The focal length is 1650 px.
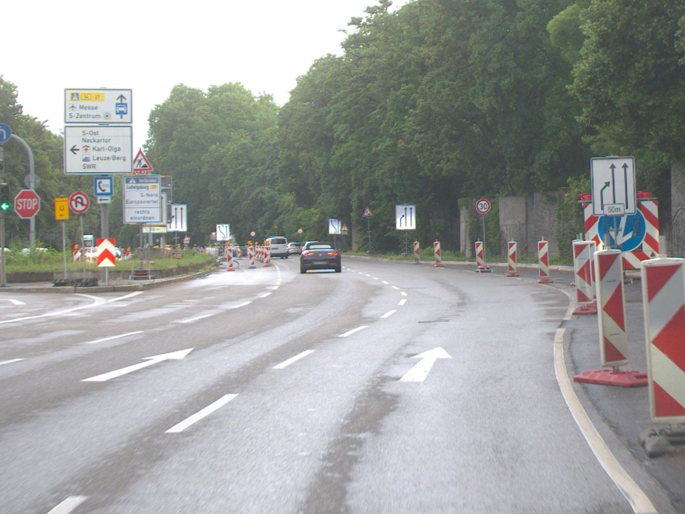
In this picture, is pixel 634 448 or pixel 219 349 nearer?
pixel 634 448

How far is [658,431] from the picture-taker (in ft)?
36.0

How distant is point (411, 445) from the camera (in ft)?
36.9

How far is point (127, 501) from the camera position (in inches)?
353

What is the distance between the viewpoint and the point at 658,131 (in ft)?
179

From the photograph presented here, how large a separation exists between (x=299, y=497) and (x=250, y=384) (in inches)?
262

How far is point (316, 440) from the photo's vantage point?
11.6 meters

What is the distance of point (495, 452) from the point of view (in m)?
10.9

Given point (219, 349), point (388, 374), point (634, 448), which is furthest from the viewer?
point (219, 349)

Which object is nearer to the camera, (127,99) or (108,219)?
(108,219)

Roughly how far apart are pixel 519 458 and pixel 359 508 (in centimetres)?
205

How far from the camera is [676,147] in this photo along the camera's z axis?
54758 mm

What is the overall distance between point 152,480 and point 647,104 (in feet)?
151

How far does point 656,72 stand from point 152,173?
17.1m

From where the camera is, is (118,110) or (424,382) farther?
(118,110)

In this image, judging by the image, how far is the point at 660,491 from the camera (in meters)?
9.13

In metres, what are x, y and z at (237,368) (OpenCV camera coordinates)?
(-1.14, 1.19, 17.91)

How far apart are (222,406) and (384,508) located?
5219mm

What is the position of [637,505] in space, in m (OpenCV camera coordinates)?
(1.58, 1.32, 8.80)

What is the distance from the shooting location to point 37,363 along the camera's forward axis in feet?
59.9

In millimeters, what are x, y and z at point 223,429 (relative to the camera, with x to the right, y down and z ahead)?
(-868, 1256, 12085)

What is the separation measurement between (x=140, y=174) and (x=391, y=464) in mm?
45979

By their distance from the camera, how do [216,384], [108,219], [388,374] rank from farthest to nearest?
[108,219]
[388,374]
[216,384]
